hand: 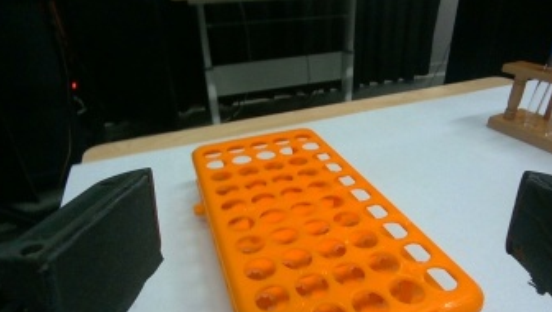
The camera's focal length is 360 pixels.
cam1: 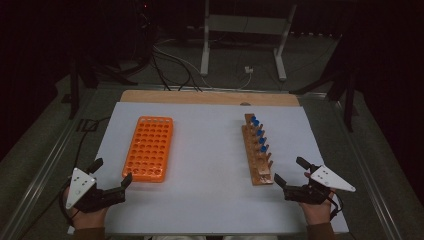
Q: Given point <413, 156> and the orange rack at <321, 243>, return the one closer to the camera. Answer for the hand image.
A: the orange rack at <321, 243>
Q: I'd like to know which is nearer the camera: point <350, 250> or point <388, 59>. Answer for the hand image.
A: point <350, 250>
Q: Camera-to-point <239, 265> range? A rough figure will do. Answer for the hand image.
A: 21 cm
